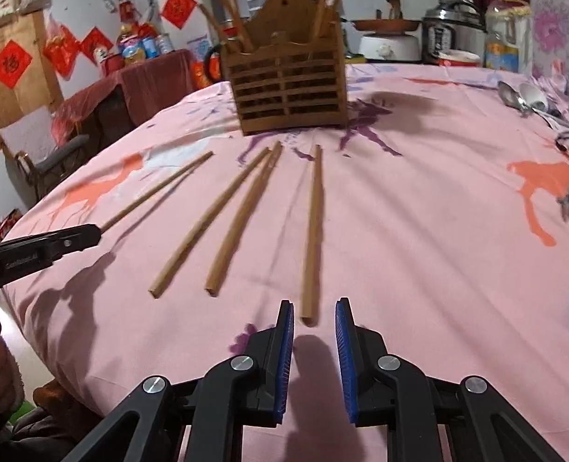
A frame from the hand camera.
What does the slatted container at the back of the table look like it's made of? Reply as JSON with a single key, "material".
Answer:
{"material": "wood or bamboo"}
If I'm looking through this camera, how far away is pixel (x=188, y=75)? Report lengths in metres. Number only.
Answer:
1.973
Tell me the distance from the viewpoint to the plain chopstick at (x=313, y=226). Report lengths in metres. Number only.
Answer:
0.191
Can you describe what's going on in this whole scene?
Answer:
A black robotic gripper reaches over a table covered in a pink cloth with orange and purple animal prints, where several thin wooden sticks like chopsticks are laid out. A brown slatted holder with utensils stands behind them, with some metal spoons off to the right. In the background there are kitchen items and red diamond-shaped decorations, and part of another black gripper shows at the left edge.
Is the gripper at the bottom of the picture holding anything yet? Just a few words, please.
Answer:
No, nothing between its fingers.
